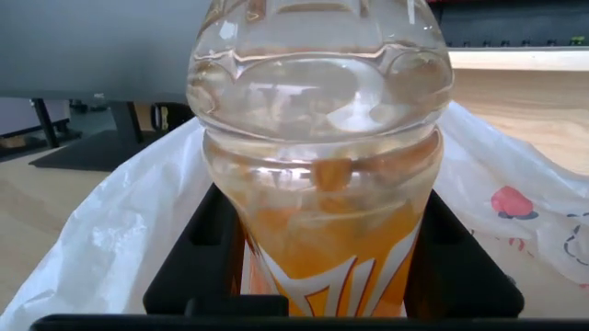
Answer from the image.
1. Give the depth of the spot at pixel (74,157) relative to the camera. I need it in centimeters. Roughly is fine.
55
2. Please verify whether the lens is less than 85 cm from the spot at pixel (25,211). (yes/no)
Yes
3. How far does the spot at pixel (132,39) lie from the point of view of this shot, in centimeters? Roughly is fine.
50
